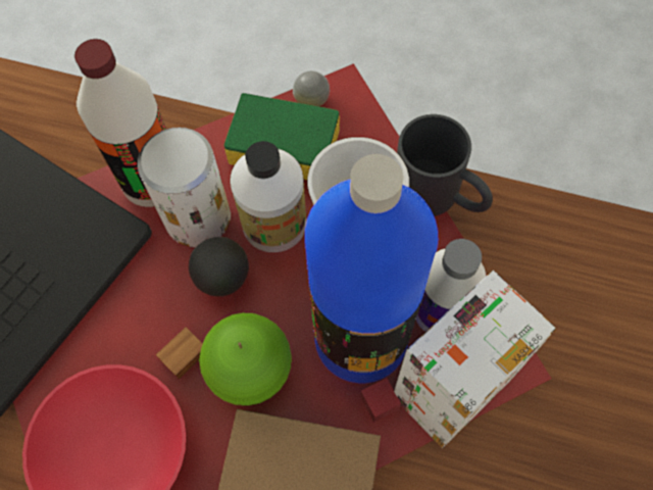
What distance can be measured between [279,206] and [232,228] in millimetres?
111

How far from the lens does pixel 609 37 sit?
1670mm

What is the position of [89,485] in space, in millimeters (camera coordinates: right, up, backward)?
(-207, -210, -654)

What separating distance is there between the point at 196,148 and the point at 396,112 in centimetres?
100.0

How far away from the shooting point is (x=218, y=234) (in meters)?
0.740

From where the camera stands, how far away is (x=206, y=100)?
161.7cm

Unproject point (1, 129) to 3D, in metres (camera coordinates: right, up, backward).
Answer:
(-0.352, 0.125, -0.811)

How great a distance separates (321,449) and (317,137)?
1.008 ft

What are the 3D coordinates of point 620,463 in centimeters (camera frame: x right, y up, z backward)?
(26.0, -19.3, -66.1)

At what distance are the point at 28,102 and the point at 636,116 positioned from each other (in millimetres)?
1248

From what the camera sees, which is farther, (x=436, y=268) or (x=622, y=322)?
(x=622, y=322)

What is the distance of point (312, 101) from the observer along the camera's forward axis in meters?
0.786

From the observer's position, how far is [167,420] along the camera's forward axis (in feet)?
2.179

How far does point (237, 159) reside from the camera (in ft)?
2.530

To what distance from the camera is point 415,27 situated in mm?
1689

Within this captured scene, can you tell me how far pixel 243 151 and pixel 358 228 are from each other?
33.3 centimetres

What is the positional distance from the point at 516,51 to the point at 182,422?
1.288m

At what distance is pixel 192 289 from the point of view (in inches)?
28.76

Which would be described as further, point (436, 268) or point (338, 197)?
point (436, 268)

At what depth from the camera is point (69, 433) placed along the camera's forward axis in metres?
0.669

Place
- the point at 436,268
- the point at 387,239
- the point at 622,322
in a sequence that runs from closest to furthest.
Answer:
the point at 387,239 → the point at 436,268 → the point at 622,322

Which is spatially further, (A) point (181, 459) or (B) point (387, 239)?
(A) point (181, 459)

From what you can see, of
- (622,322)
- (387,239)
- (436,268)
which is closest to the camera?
(387,239)
